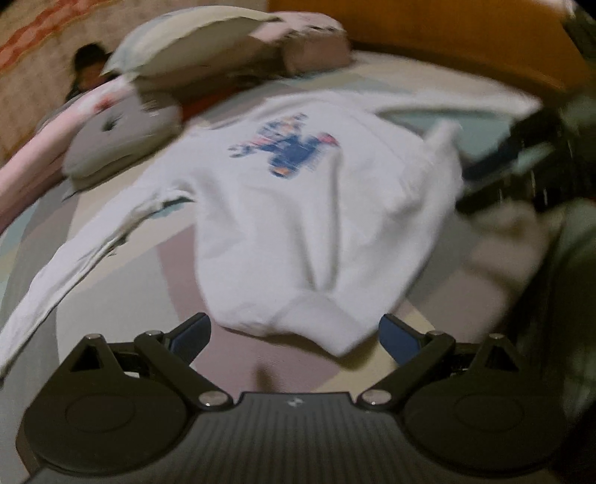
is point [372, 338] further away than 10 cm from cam yes
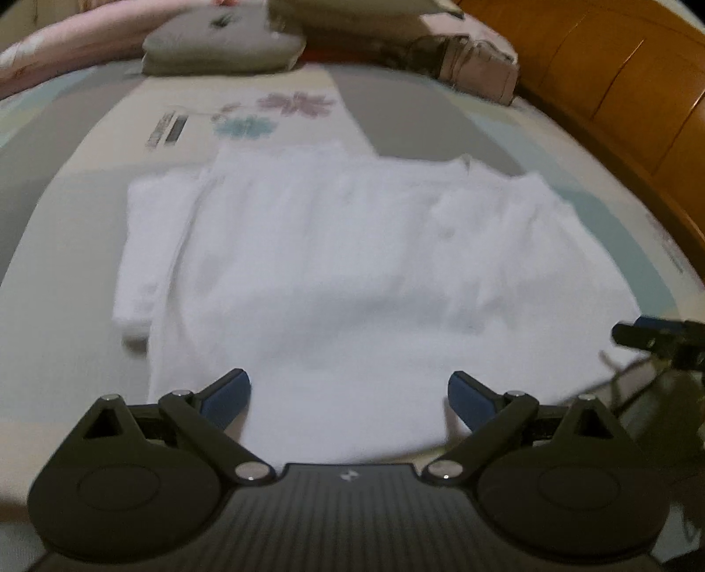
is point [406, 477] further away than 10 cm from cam no
